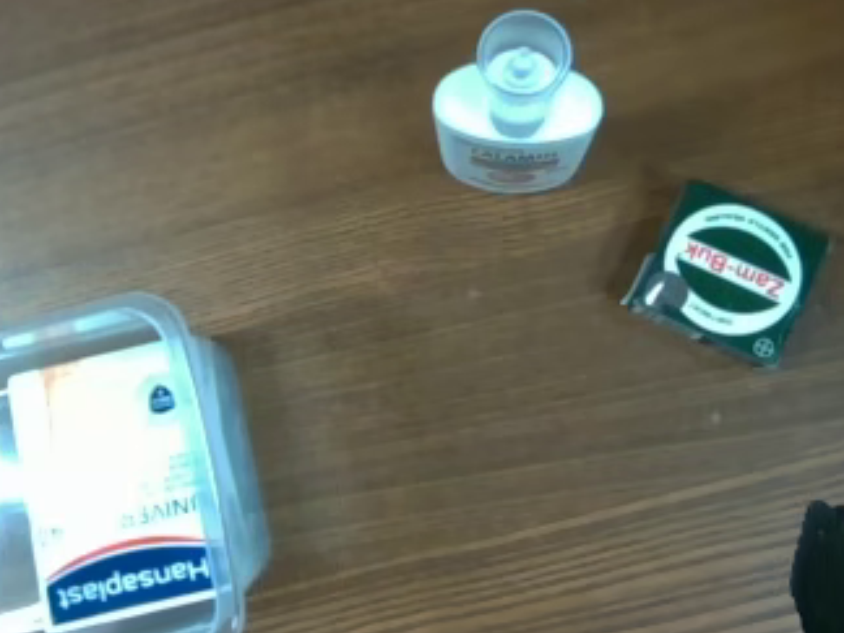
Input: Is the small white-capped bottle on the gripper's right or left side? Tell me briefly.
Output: Right, no doubt.
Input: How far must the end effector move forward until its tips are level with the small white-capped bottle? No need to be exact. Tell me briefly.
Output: Roughly 209 mm ahead of the tips.
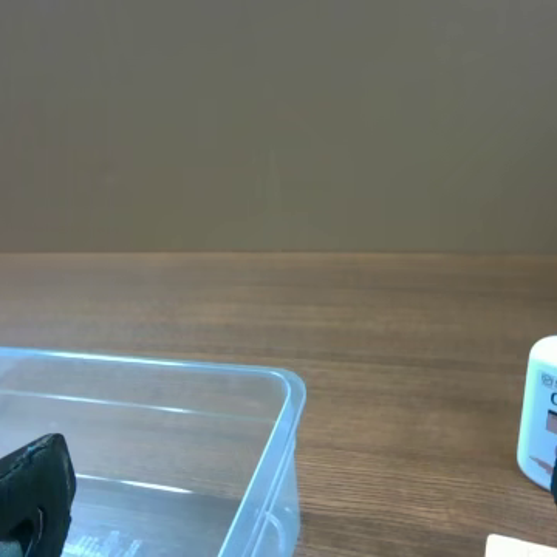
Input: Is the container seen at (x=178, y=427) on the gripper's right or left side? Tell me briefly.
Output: Left, no doubt.
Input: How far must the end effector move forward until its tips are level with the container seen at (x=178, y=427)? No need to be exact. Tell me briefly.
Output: Roughly 164 mm ahead of the tips.
